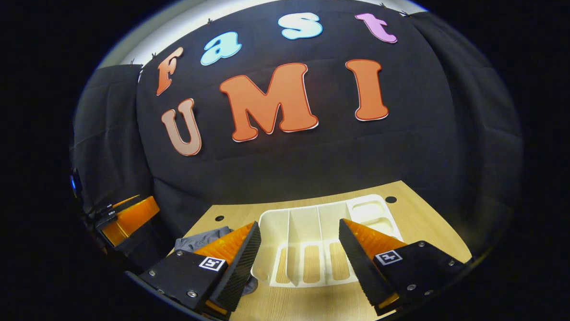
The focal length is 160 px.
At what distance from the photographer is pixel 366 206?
0.349 metres

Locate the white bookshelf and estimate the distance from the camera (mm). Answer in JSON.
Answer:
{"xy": [315, 251], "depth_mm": 401}

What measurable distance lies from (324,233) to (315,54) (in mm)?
715

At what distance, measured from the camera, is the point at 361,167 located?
62.1cm

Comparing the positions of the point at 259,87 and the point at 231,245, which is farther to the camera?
the point at 259,87

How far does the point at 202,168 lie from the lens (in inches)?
28.97

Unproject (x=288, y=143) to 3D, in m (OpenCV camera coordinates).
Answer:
(0.014, -0.075, 0.610)

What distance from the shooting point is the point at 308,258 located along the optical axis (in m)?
0.381

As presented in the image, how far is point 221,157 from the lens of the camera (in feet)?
2.250

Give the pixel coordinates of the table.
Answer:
[296, 309]

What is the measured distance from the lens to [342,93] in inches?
19.30

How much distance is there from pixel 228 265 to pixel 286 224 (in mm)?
393

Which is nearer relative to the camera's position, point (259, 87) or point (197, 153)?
point (259, 87)

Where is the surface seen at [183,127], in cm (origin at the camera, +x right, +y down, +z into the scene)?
(-51.7, -18.6, 64.0)

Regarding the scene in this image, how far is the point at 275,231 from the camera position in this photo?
0.445 metres

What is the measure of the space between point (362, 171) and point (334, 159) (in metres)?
0.154

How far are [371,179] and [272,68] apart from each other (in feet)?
2.275

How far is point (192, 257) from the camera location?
64 millimetres

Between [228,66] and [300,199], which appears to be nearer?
[228,66]
